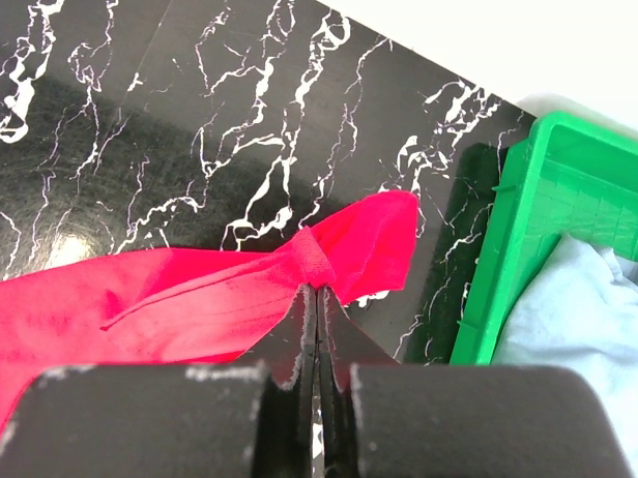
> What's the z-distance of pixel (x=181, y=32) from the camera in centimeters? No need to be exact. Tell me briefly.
I'd estimate 33 cm.
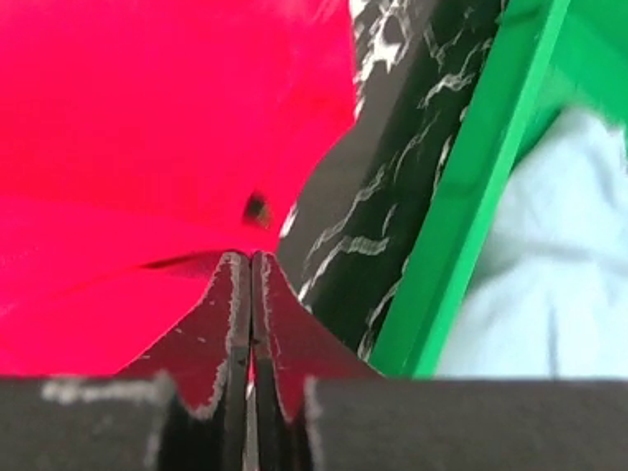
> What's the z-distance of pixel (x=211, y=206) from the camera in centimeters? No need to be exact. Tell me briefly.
I'd estimate 34 cm.
